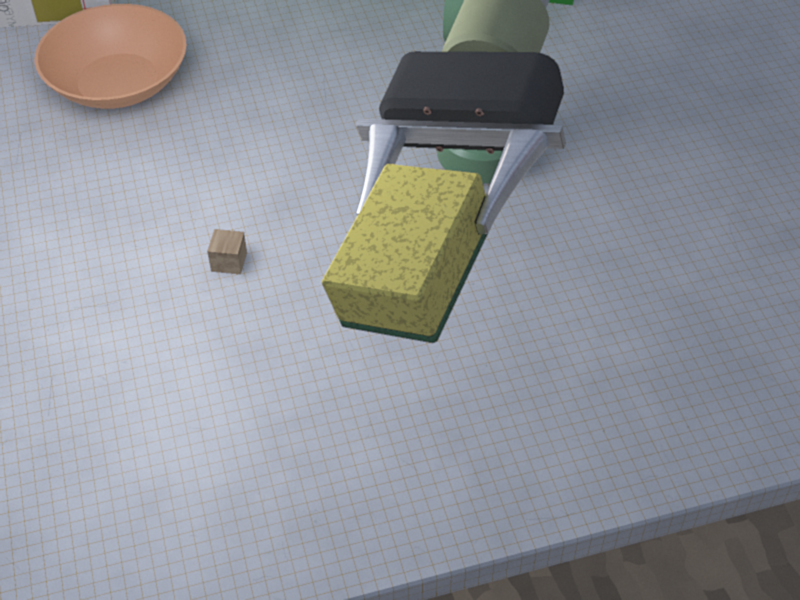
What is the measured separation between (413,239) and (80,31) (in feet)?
2.057

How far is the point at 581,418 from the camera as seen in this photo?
92.3 centimetres

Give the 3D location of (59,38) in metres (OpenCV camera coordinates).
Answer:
(-0.321, -0.247, 1.168)

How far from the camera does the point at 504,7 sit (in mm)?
786

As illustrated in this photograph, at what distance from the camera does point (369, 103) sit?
1150mm

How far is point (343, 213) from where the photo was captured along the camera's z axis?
1.060 m

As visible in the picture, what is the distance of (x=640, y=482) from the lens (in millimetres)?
887

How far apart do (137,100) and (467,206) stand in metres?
0.520

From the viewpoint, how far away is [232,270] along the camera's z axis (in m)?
1.013

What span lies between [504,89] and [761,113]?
478 millimetres

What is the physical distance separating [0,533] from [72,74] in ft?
1.586

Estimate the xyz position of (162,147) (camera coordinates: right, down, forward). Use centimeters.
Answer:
(-21.4, -13.7, 111.4)

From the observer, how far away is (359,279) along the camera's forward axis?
0.676 metres

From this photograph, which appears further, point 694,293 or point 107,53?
point 107,53

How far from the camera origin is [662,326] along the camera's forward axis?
978 millimetres

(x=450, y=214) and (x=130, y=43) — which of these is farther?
(x=130, y=43)

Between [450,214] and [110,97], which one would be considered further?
[110,97]

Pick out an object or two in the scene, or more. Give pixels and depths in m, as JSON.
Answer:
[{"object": "sponge", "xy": [407, 253], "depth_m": 0.680}]
